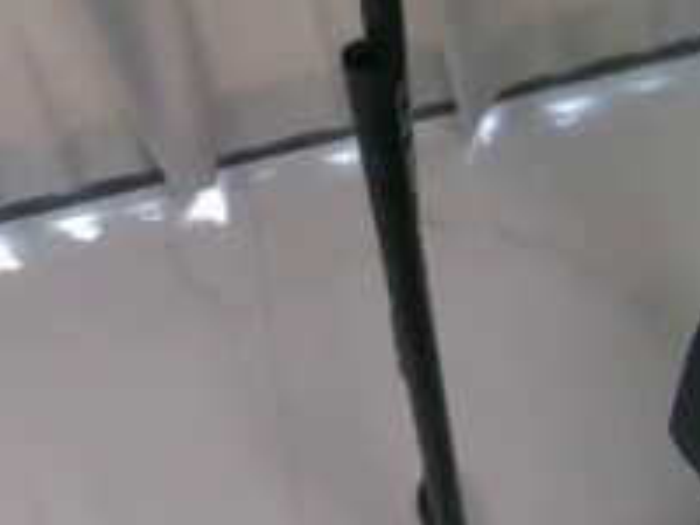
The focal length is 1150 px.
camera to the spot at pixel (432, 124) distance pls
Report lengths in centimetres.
165.5
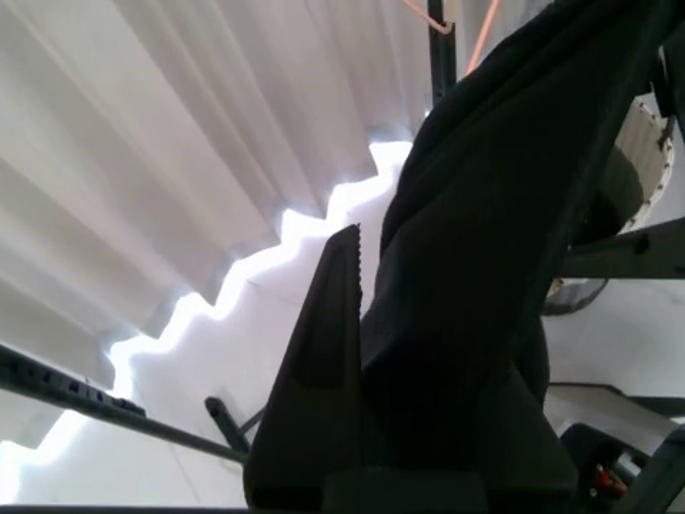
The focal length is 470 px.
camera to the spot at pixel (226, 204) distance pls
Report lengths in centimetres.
141.9
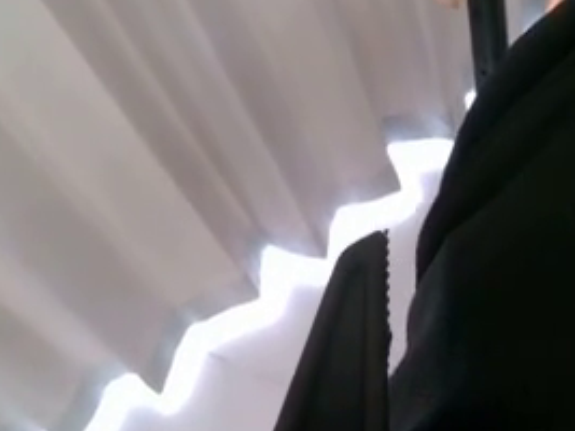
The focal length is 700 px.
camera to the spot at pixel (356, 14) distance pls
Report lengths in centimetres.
142.4
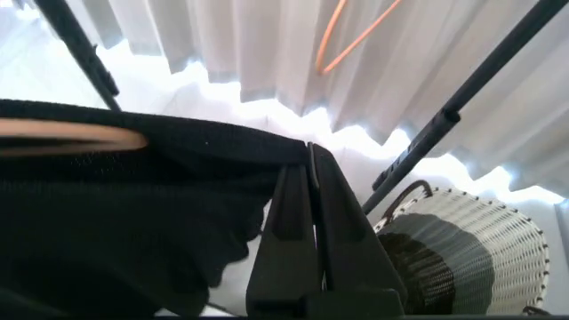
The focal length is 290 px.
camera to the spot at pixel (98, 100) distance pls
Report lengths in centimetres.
125.7
